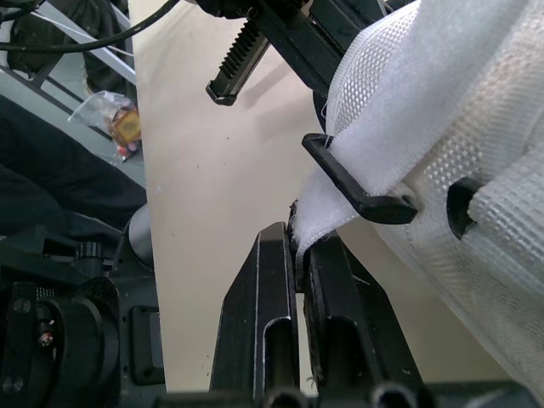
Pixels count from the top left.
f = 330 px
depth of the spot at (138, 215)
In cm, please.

33.4 cm

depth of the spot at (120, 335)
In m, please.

0.233 m

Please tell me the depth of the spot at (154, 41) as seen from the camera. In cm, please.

27.1 cm

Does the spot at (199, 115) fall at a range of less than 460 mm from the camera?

yes

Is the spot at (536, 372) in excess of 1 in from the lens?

yes

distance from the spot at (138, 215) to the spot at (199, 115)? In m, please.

0.166 m

